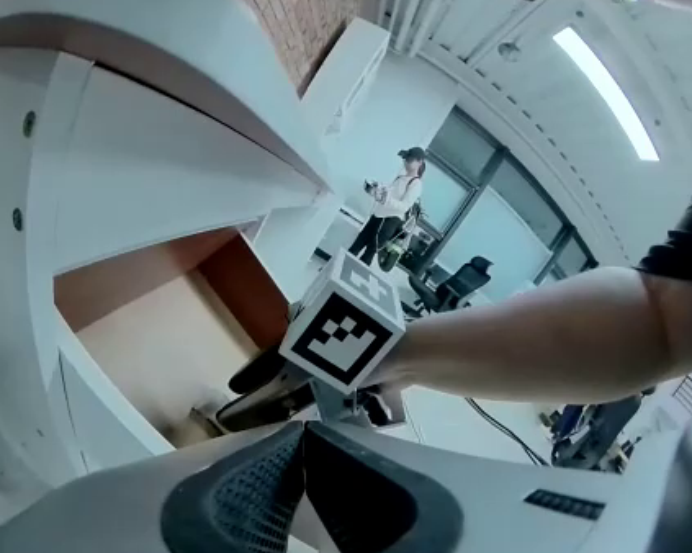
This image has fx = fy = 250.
the spot at 445,126 camera distance: 3.11m
the spot at 467,126-the spot at 357,87 closer to camera: The spot at 357,87
lens-to-spot at 480,177 distance: 3.32m
distance camera to the spot at 503,195: 3.39m
viewer distance to the spot at 424,208: 3.46m
the spot at 527,283 distance from lens: 3.35m
